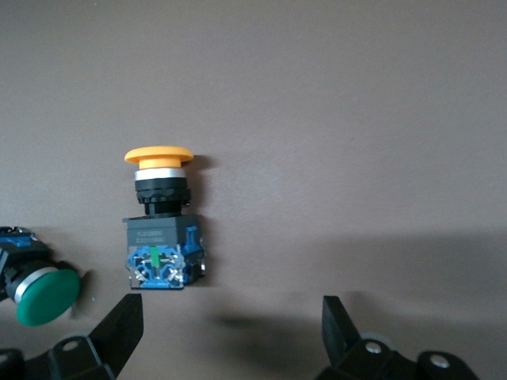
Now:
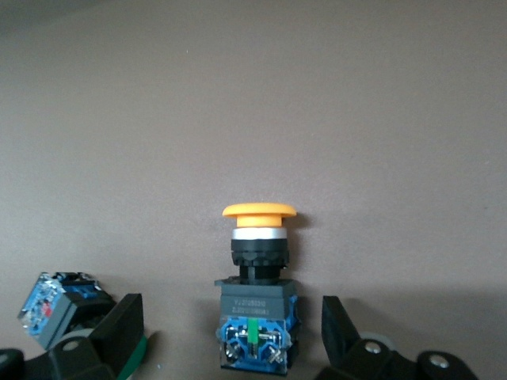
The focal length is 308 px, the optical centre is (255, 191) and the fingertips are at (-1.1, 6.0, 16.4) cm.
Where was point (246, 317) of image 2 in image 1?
[148, 245]
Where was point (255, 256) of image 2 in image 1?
[152, 193]
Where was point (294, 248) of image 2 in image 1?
[198, 187]
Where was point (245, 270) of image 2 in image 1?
[147, 207]
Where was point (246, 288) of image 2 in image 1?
[147, 222]
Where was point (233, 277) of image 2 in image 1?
[144, 215]
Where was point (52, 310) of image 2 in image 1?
out of view
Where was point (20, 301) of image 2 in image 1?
out of view
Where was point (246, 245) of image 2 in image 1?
[146, 184]
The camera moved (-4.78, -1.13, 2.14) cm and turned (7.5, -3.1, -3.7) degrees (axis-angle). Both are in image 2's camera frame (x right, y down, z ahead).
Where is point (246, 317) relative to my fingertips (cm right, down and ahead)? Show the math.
Same point in image 1: (148, 245)
Lens distortion: small
Without the rotation = (148, 245) rotated by (-7.5, 3.1, 3.7) degrees = (159, 280)
Shift in x = 159 - 246 = -87 px
Pixels from centre = 159 - 255 = -96 px
Depth = (focal length · move right - pixels from centre · move ahead) / shift = (308 · (-4.78) - (-96) · 2.14) / (-87) = (-1472.24 - (-205.44)) / (-87) = -1266.8 / (-87) = 14.6 cm
Right of the camera = (x - centre x) · depth / focal length = (246 - 255) · 14.6 / 308 = -0.4 cm
Down from the camera = (y - centre y) · depth / focal length = (317 - 191) · 14.6 / 308 = 6.0 cm
From the fingertips = (right, down, depth) - fingertips = (-0.4, 6.0, 14.6) - (-1.1, 6.0, 16.4) = (0.7, 0.0, -1.8) cm
Is that point where the fingertips would close? yes
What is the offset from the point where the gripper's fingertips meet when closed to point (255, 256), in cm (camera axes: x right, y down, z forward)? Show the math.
Same point in image 1: (152, 193)
Lens distortion: small
Without the rotation = (152, 193) rotated by (-7.5, 3.1, 3.7) degrees = (168, 227)
Shift in x = 168 - 255 = -87 px
Pixels from centre = 168 - 255 = -87 px
Depth = (focal length · move right - pixels from centre · move ahead) / shift = (308 · (-4.78) - (-87) · 2.14) / (-87) = (-1472.24 - (-186.18)) / (-87) = -1286.06 / (-87) = 14.8 cm
Right of the camera = (x - centre x) · depth / focal length = (255 - 255) · 14.8 / 308 = 0.0 cm
Down from the camera = (y - centre y) · depth / focal length = (256 - 191) · 14.8 / 308 = 3.1 cm
From the fingertips = (right, down, depth) - fingertips = (0.0, 3.1, 14.8) - (-1.1, 6.0, 16.4) = (1.1, -2.9, -1.6) cm
Is that point where the fingertips would close? no
